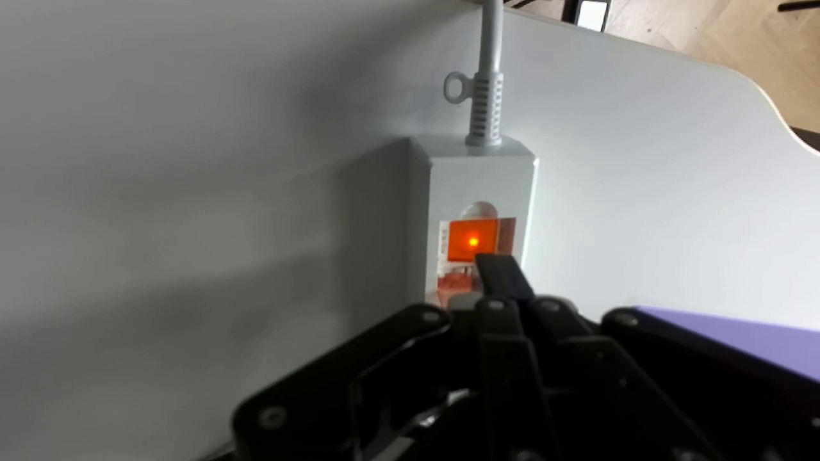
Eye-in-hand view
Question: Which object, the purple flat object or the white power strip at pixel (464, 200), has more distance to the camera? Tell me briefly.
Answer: the purple flat object

